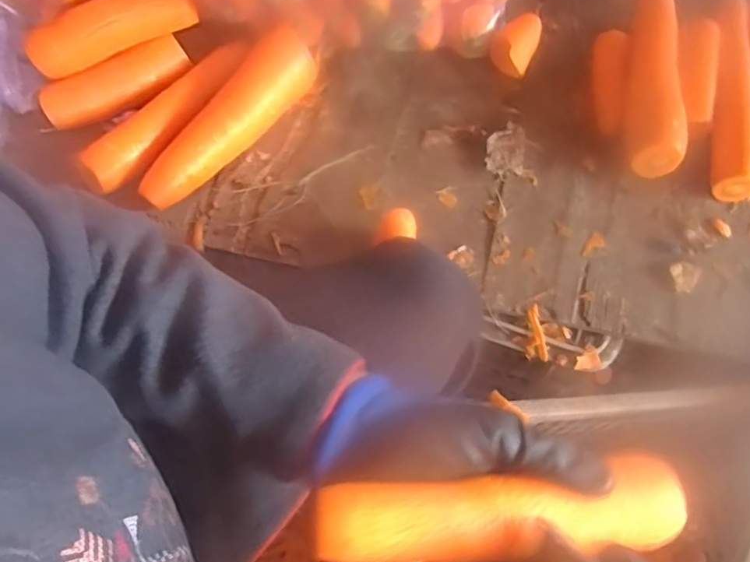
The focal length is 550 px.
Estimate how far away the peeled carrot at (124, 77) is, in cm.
55.0
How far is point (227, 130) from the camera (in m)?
0.522
